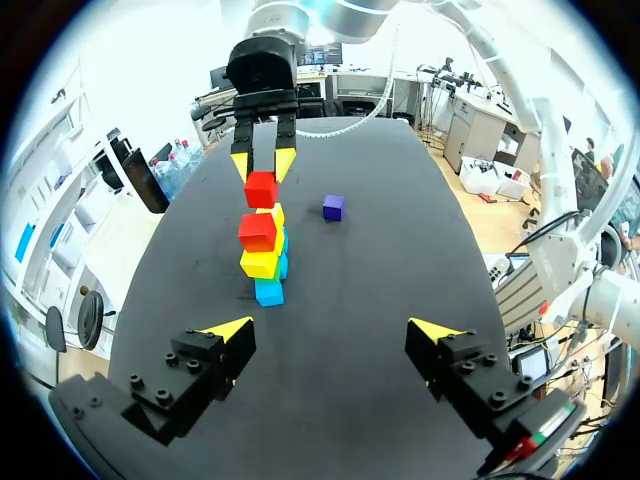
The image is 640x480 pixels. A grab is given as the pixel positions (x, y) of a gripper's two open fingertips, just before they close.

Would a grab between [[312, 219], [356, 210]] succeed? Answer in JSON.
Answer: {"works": true}

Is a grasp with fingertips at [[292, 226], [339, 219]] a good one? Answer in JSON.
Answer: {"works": false, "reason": "finger_hits_object"}

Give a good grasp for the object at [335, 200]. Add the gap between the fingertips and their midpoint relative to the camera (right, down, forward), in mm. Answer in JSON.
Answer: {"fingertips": [[319, 209], [349, 213]], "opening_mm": 53, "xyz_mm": [8, -56, 360]}

